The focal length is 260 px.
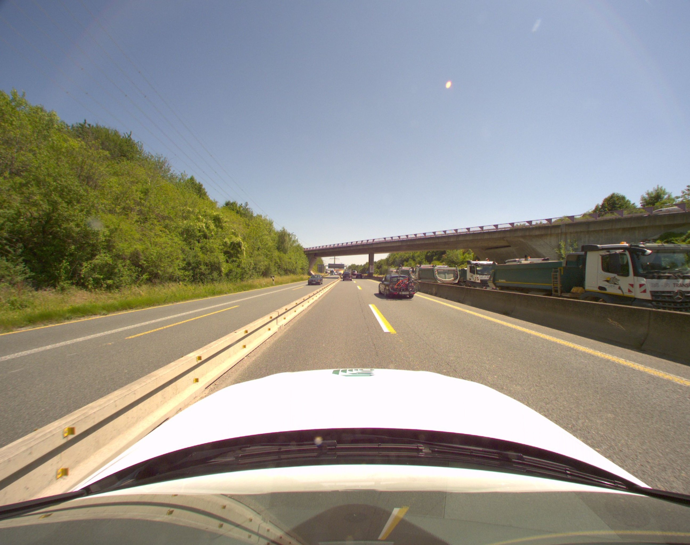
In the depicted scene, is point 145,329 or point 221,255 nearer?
point 145,329

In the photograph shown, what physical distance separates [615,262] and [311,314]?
34.9ft

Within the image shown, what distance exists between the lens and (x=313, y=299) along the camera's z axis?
13.8 m

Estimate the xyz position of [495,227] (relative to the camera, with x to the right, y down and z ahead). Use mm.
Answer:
(24109, -7136, 42747)

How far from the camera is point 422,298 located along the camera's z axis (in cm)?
1501

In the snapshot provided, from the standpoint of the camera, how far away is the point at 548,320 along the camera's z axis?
743cm

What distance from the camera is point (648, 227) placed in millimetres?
29896

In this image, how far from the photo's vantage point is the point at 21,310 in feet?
30.4

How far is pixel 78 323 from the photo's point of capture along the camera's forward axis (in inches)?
319

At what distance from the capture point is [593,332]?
6041 millimetres

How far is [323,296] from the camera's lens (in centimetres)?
1670

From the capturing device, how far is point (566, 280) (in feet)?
36.9

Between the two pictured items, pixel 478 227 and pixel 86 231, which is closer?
pixel 86 231

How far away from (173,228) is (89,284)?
1000cm

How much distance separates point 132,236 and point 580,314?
21.5 meters

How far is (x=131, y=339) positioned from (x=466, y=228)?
162 ft

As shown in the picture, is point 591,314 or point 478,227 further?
point 478,227

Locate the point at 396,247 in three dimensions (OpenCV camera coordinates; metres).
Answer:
(11.86, -6.03, 65.64)

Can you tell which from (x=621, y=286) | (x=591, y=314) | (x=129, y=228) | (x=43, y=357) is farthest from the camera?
(x=129, y=228)

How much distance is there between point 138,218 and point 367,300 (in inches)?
696

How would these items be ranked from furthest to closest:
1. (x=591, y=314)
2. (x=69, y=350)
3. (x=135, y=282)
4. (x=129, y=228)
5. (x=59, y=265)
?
1. (x=135, y=282)
2. (x=129, y=228)
3. (x=59, y=265)
4. (x=591, y=314)
5. (x=69, y=350)

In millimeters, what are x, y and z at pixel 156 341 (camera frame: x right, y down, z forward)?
(-4448, 1594, 5949)

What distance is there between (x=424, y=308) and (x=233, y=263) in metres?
22.6
